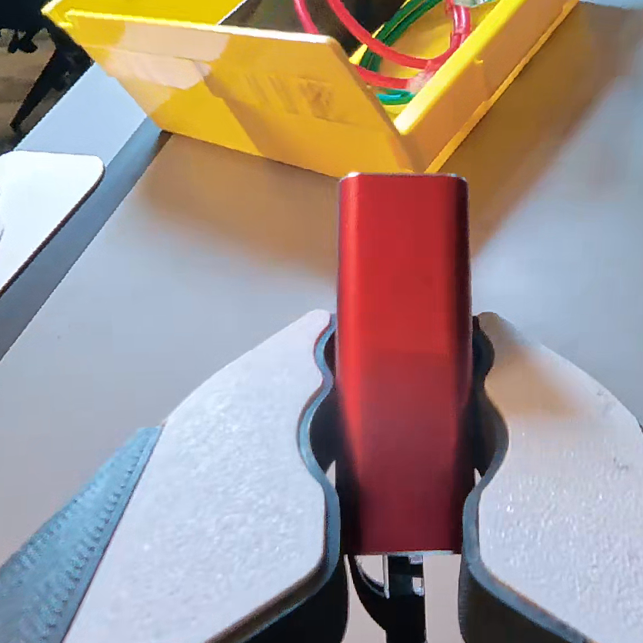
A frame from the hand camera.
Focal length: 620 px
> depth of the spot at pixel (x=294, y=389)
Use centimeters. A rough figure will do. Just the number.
10
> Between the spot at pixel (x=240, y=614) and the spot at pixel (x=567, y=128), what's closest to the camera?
spot at pixel (x=240, y=614)
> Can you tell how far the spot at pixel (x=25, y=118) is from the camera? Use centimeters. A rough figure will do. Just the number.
253
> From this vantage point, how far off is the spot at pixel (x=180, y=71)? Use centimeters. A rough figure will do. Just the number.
40
